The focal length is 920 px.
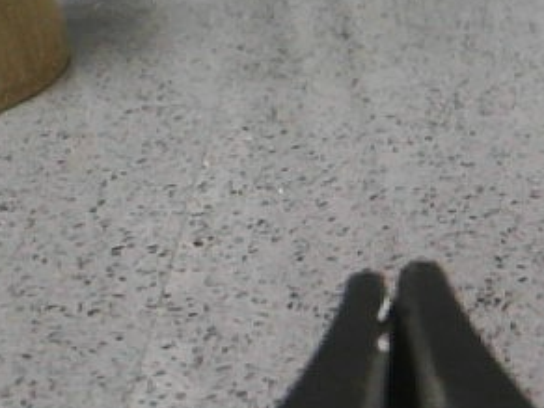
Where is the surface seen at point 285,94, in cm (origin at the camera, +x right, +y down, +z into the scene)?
(0.5, -3.9, 32.6)

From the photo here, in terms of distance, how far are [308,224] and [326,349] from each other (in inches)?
6.67

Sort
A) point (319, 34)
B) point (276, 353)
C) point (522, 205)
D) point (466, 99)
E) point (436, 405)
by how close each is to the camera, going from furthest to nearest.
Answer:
point (319, 34), point (466, 99), point (522, 205), point (276, 353), point (436, 405)

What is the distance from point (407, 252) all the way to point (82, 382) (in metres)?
0.09

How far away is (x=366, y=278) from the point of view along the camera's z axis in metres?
0.11

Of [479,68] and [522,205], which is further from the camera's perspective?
[479,68]

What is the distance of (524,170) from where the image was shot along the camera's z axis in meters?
0.27

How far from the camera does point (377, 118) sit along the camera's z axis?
0.30 m

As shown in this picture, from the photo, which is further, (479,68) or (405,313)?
(479,68)

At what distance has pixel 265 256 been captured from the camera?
0.25 metres

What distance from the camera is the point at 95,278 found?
0.840ft

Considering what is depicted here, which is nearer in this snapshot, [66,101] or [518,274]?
[518,274]

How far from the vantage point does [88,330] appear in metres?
0.24

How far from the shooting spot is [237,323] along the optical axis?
0.770 ft

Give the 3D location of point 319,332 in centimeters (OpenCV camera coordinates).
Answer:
(1.2, 3.1, 22.8)

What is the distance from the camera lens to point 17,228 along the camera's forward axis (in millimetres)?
279

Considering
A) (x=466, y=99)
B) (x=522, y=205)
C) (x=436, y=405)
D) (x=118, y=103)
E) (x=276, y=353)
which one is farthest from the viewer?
(x=118, y=103)

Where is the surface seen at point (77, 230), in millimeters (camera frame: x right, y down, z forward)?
(-55, 7, 274)

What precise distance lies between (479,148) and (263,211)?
71 mm

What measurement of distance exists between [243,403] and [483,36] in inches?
7.54

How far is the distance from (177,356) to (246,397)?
0.073 feet

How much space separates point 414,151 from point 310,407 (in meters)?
0.21

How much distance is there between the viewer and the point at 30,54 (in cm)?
33.7
